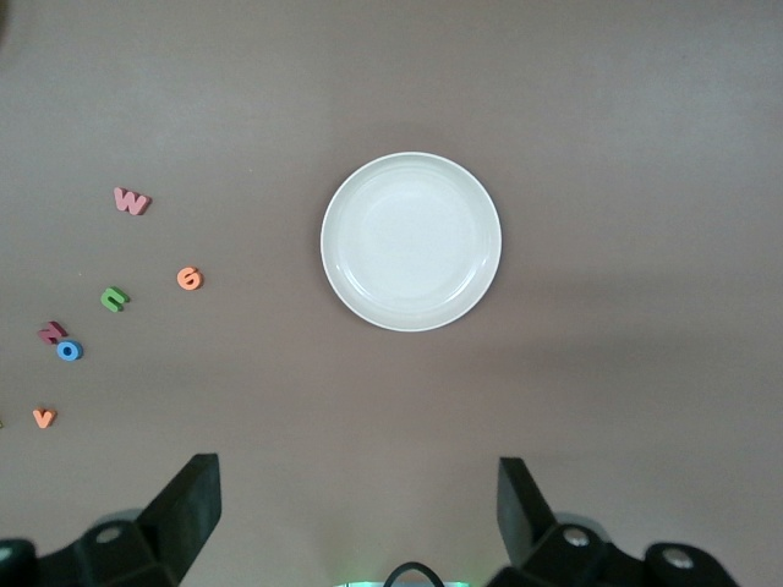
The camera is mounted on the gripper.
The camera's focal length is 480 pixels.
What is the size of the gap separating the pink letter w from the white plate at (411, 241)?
8 in
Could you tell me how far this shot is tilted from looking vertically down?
13°
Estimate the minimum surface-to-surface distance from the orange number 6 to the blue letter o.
6 in
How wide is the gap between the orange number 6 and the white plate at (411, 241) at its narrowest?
6 in
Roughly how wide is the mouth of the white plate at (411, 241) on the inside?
7 in
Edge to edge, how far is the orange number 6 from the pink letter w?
3 in
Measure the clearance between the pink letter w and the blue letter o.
7 in
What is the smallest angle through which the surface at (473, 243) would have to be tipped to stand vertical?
68°
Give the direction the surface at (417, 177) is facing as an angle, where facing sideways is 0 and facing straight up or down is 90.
70°
